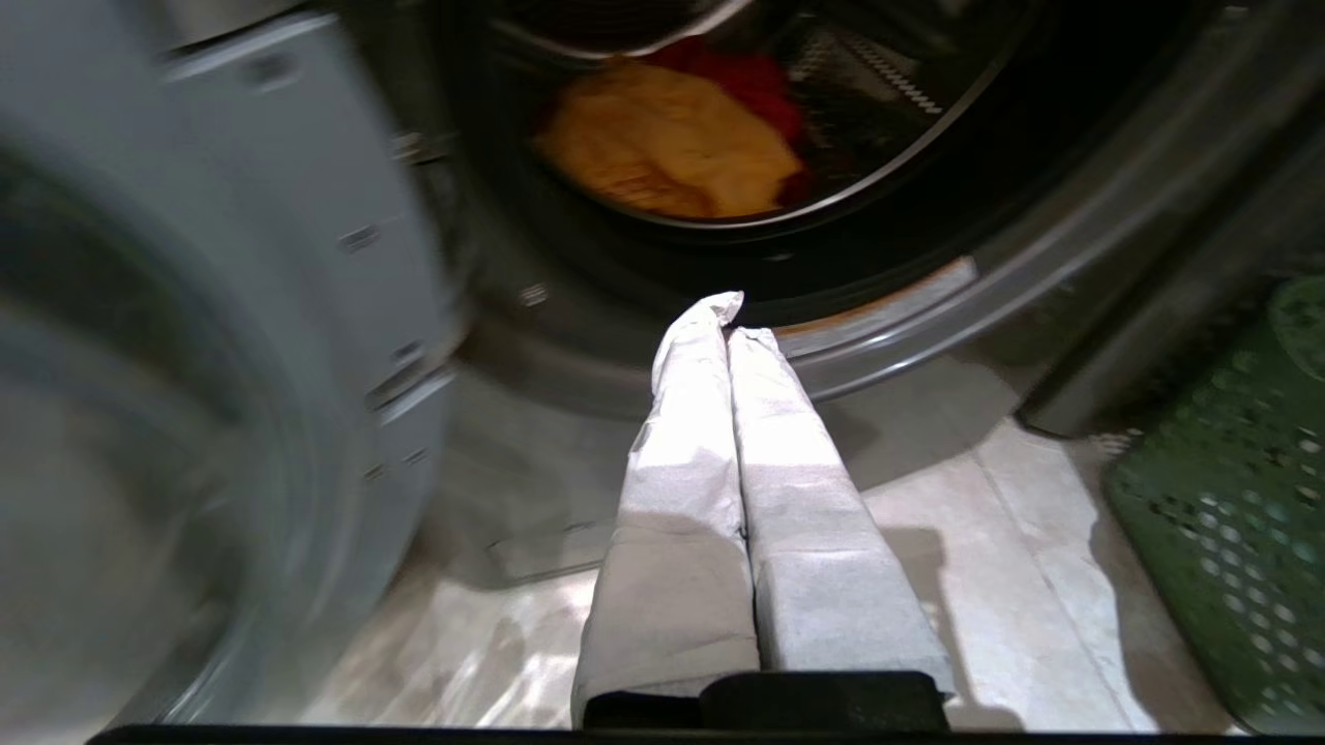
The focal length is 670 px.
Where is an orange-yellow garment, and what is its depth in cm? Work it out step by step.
Position in the image: (650, 136)
Opposite edges: (559, 101), (781, 184)
Size in the image = sqrt((781 - 559)^2 + (184 - 101)^2) = 237 px
Physical size: about 22.5 cm
Distance = focal length * physical size / size in the image = 670 * 22.5 / 237 = 63.6 cm
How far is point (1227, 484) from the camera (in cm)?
62.7
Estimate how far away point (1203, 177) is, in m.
0.467
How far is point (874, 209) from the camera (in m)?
0.523
